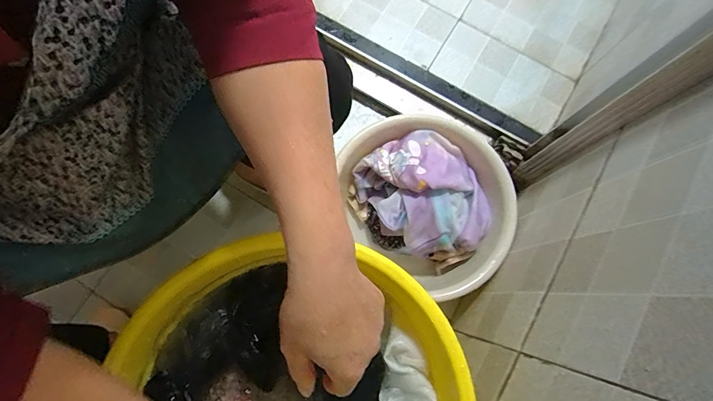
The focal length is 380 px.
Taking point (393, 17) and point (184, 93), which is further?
point (393, 17)

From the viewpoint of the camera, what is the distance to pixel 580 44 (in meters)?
0.832

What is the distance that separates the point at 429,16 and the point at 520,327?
68.4cm

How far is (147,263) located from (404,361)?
1.827 feet

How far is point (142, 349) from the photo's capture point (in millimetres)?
399

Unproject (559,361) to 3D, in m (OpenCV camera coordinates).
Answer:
(0.187, 0.148, 0.351)

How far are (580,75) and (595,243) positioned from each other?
0.565m

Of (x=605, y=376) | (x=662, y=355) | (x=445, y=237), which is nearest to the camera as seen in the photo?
(x=662, y=355)

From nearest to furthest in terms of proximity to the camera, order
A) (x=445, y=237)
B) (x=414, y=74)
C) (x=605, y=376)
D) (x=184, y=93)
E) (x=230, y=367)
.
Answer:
(x=605, y=376) → (x=184, y=93) → (x=230, y=367) → (x=445, y=237) → (x=414, y=74)

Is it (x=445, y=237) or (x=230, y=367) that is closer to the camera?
(x=230, y=367)

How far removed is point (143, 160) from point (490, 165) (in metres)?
0.526

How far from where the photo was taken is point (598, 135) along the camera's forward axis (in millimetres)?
551

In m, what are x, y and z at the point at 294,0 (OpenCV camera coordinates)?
(-0.042, -0.136, 0.255)

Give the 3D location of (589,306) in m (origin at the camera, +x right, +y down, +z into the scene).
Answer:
(0.215, 0.098, 0.350)

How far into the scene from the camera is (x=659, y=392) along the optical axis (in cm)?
24.4

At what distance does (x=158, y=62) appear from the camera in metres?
0.346

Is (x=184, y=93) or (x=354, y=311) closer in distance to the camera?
(x=354, y=311)

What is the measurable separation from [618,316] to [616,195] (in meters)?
0.172

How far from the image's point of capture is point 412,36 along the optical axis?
830 millimetres

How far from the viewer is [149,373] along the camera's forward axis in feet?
1.367

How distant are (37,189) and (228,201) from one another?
427 mm

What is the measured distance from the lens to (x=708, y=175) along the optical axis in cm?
31.8

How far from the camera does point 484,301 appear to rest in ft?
1.957
